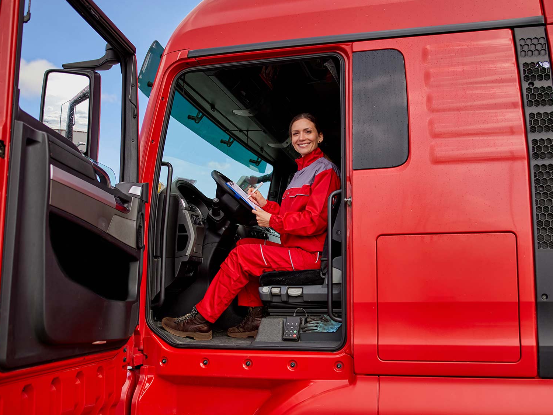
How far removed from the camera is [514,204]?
1.83 m

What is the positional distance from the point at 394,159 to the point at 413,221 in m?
0.29

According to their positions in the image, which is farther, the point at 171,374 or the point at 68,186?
the point at 171,374

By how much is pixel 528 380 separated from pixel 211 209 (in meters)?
2.14

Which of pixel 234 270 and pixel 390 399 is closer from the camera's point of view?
pixel 390 399

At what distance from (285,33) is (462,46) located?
0.82m

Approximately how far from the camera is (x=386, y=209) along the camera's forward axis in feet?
6.47

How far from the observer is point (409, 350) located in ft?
6.20

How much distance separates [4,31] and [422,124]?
62.7 inches

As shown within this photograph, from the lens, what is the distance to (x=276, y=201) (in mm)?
4257

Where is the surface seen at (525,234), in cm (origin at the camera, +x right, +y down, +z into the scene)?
(99, 11, 181)

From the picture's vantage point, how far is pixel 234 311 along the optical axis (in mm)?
3156

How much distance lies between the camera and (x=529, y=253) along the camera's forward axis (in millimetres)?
1798

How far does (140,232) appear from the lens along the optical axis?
219 cm

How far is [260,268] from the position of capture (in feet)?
8.83

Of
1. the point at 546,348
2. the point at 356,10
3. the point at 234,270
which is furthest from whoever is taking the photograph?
the point at 234,270

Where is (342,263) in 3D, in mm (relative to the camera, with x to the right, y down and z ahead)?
(309, 263, 2204)

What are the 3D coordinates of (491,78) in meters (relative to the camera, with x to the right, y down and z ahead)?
(0.92, -0.55, 1.96)

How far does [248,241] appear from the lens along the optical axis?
296 cm

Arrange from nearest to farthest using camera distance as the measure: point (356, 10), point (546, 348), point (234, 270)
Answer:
point (546, 348) → point (356, 10) → point (234, 270)

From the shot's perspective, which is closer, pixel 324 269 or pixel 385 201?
pixel 385 201

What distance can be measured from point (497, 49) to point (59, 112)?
1877 millimetres

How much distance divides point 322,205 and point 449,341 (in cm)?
104
